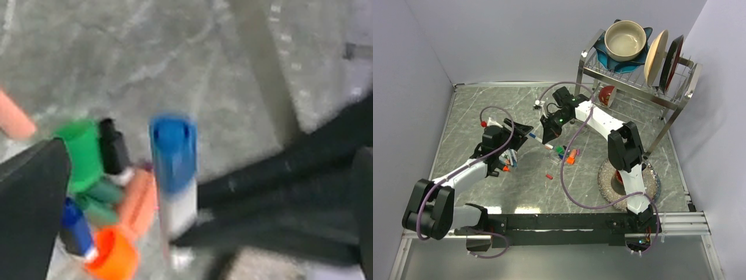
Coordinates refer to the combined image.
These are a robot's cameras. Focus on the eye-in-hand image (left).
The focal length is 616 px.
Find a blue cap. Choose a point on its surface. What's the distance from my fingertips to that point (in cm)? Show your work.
Where the fingertips would meet: at (208, 158), depth ≈ 14.9 cm
Blue cap: at (172, 147), depth ≈ 15.9 cm
Ahead = object depth - fingertip depth = 15.9 - 14.9 = 1.0 cm
Right of the fingertips ≈ -1.0 cm
Down from the fingertips ≈ -0.1 cm
Distance = √(ahead² + right² + down²) = √(1.0² + (-1.0)² + (-0.1)²) = 1.4 cm
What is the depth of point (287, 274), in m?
0.649
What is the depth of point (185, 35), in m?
0.431
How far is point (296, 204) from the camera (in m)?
0.202
